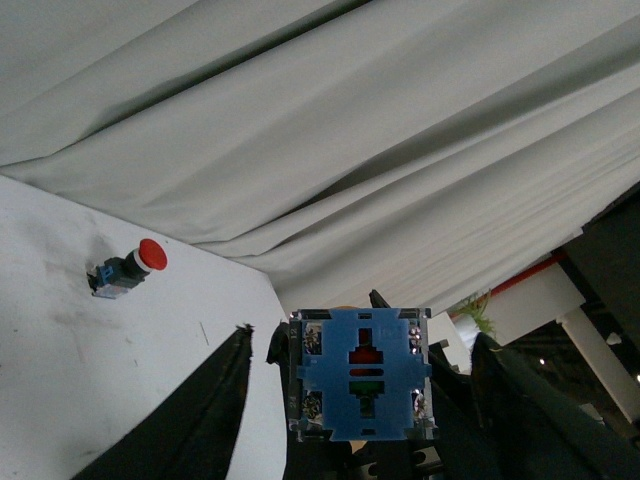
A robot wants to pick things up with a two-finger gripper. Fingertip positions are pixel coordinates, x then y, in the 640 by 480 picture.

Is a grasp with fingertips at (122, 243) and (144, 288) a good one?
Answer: Yes

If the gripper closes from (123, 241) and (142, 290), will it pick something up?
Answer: Yes

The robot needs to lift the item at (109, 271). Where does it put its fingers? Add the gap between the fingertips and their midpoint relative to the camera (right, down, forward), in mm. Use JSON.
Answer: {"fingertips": [[118, 242], [149, 288]], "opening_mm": 58, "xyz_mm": [-200, 22, 426]}

